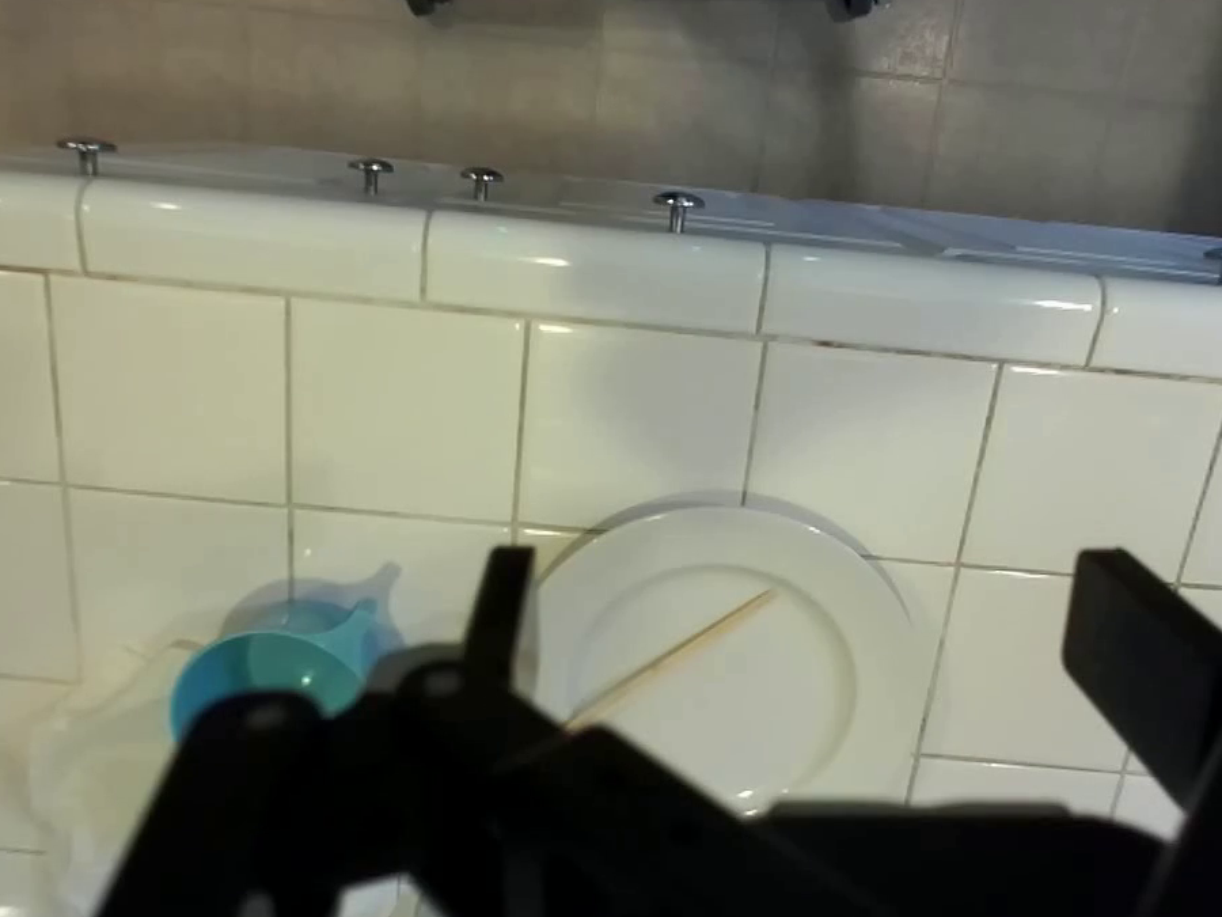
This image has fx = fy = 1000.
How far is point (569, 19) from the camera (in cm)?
130.1
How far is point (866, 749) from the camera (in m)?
0.513
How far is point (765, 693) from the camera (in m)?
0.511
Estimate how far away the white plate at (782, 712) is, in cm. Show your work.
True size ≈ 20.2 cm
Edges: (563, 560), (914, 740)
Size in the image = √((914 − 563)² + (740 − 560)²) = 394 px
Depth = focal length × true size / size in the image = 1000 × 20.2 / 394 = 51.3 cm
